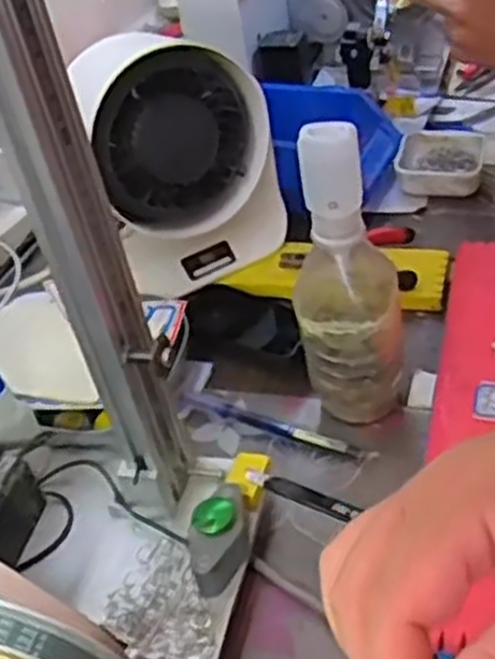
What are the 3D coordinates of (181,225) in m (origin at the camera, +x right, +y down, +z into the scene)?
(-0.050, -0.083, 0.674)

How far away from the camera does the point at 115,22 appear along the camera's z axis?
46.10 inches

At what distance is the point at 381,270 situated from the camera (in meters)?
0.551

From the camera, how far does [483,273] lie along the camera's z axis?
650 millimetres

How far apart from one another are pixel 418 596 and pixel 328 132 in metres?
0.300

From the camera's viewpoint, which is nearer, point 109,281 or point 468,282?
point 109,281

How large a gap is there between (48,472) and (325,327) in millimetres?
199

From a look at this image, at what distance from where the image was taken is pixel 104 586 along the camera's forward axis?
516 millimetres

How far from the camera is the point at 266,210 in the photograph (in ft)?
2.341

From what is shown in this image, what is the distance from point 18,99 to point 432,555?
0.253 metres

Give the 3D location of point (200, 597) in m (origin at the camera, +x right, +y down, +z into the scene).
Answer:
(-0.024, 0.147, 0.490)

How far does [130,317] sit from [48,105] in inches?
5.05

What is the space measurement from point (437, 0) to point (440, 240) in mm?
208

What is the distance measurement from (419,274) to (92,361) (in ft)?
1.015

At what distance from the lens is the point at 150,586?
50.4cm

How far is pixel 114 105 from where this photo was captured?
631 mm

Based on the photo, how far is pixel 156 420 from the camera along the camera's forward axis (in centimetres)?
50.2

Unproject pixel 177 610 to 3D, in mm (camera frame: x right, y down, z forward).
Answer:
(-37, 153, 488)

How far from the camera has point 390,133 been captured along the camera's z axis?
0.795 meters
